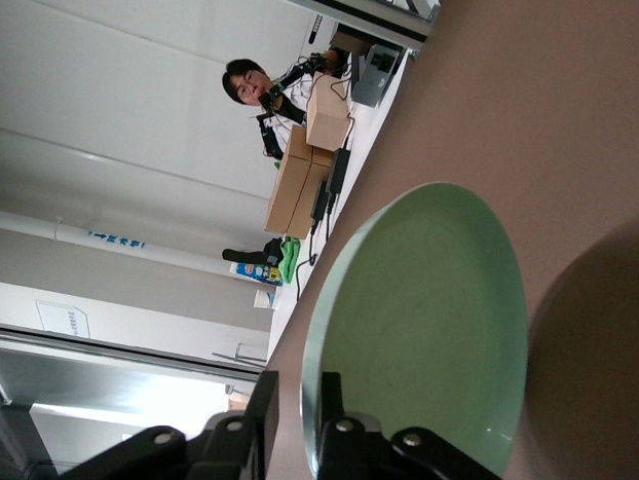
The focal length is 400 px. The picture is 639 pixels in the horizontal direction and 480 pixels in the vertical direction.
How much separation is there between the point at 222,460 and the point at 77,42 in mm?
3082

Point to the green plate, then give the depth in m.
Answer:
(433, 324), 0.206 m

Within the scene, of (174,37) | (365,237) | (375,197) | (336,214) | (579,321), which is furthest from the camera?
(174,37)

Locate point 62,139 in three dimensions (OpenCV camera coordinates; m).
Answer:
(-1.824, -0.714, 2.822)

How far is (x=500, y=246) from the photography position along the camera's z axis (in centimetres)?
21.5

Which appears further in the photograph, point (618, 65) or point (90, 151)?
point (90, 151)

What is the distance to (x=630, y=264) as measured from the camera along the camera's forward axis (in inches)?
8.00

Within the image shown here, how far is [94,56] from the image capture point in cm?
251.6

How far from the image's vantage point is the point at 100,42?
247.0 centimetres

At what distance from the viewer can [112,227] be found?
321.5cm

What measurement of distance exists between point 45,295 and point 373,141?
2922mm

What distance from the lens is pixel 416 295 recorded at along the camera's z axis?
7.83 inches

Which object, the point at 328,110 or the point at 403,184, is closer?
the point at 403,184

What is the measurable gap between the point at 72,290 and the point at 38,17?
5.696 ft

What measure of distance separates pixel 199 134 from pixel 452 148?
2.62m

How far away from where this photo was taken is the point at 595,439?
19.8 cm

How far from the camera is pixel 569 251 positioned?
0.24 meters

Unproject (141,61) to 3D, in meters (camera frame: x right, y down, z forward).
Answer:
(-1.127, -1.131, 2.522)
